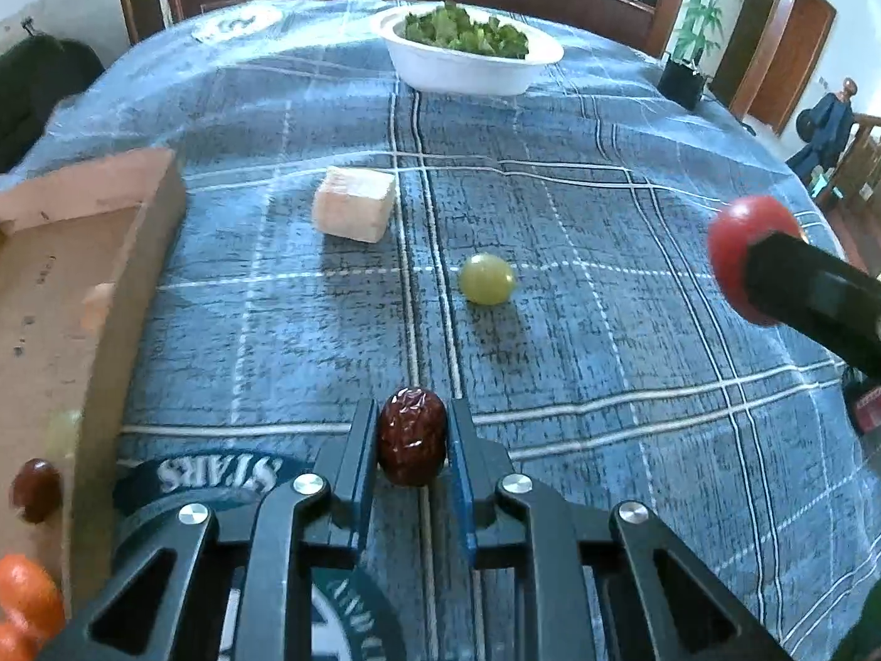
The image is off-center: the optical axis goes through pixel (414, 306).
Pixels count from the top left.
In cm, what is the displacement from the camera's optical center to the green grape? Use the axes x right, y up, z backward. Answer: (2.9, 1.2, -15.1)
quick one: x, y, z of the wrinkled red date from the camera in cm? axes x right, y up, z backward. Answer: (0.0, -3.6, -10.7)
